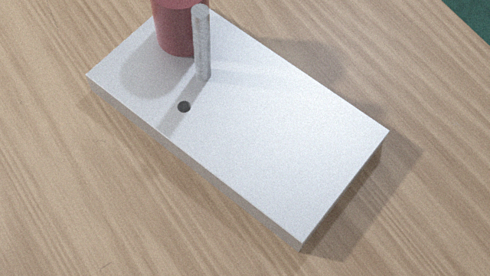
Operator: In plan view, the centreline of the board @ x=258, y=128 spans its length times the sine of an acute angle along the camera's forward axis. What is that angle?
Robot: Approximately 39°.
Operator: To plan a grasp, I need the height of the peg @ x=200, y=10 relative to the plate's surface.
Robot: Approximately 2.1 inches.
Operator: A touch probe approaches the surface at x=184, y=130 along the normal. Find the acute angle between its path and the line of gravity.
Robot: Approximately 0°.
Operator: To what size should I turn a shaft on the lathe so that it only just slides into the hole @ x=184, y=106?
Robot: Approximately 0.3 inches.
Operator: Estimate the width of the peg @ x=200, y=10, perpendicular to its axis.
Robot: Approximately 0.3 inches.
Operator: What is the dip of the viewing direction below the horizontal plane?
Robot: Approximately 64°.
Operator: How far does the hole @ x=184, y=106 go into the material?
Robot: Approximately 0.3 inches.
